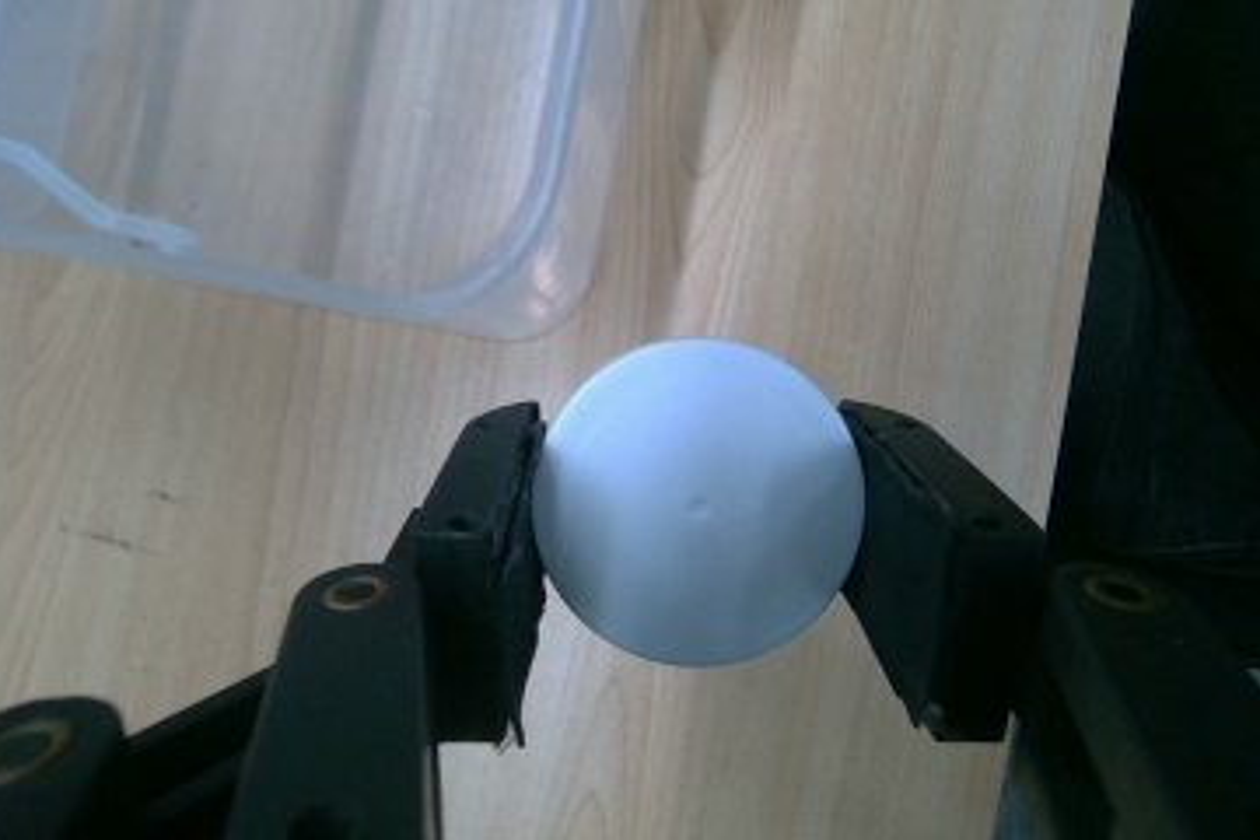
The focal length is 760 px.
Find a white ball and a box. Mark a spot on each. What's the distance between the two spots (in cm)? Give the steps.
White ball: at (698, 495), depth ≈ 8.5 cm
Box: at (327, 152), depth ≈ 26.6 cm
Offset across the image ≈ 15.0 cm
Depth offset = 26.6 - 8.5 = 18.1 cm
Straight-line distance = √(offset across the image² + depth offset²) = √(15.0² + 18.1²) = 23.5 cm
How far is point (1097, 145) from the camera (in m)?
0.238
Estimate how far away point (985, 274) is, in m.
0.241
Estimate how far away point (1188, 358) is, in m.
0.310
